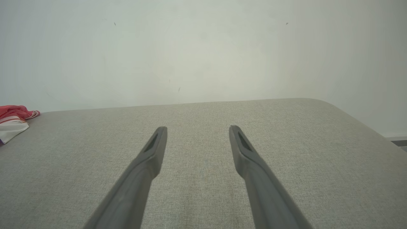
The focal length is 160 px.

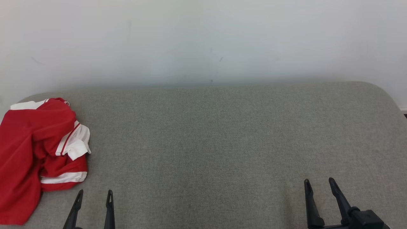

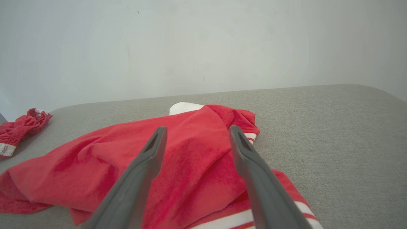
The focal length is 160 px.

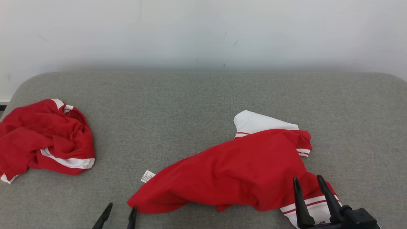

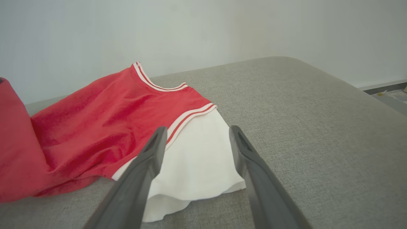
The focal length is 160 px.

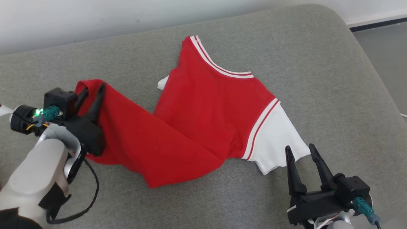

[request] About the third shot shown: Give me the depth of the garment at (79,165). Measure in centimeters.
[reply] around 18.4cm
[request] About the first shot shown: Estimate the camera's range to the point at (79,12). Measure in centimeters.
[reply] around 50.3cm
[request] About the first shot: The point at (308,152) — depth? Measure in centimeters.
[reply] around 25.0cm
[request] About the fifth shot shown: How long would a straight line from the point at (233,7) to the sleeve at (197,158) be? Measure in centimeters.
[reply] around 50.9cm
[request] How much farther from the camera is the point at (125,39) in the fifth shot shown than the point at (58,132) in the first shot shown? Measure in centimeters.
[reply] 12.5cm
